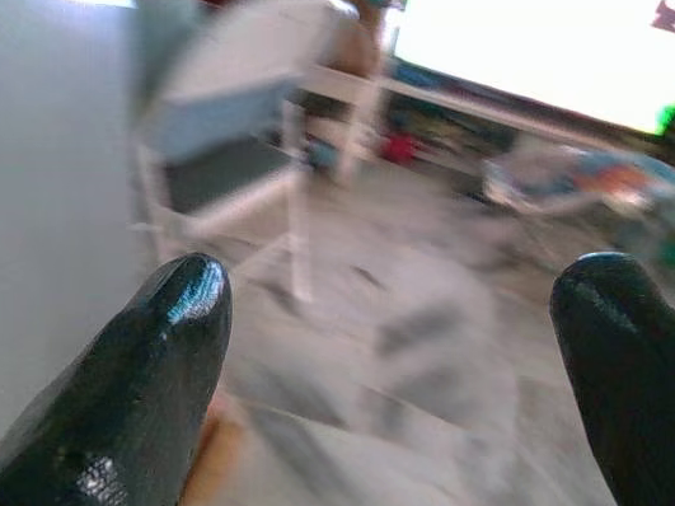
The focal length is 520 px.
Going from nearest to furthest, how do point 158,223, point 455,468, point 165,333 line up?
1. point 165,333
2. point 158,223
3. point 455,468

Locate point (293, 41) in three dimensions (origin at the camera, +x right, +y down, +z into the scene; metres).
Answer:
(-0.076, -0.364, 0.897)

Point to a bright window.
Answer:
(554, 31)

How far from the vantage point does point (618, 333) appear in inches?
3.14

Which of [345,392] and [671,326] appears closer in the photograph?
[671,326]

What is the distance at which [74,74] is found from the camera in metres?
0.461

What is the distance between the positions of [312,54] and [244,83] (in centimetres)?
18.0

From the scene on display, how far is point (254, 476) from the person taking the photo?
88.6 centimetres

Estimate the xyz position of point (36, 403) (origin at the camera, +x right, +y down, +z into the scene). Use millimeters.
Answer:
(-39, 19, 66)

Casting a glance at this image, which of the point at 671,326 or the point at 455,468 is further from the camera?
the point at 455,468

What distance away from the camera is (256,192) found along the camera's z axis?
3.196 ft

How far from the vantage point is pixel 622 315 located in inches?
3.19

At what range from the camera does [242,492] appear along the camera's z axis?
86.1 centimetres

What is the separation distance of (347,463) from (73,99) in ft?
2.462

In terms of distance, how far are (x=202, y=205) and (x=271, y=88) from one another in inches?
10.91

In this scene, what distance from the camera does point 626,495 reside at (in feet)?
0.250

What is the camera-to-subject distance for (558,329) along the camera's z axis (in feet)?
0.335

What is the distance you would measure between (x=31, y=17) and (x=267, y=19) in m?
0.457
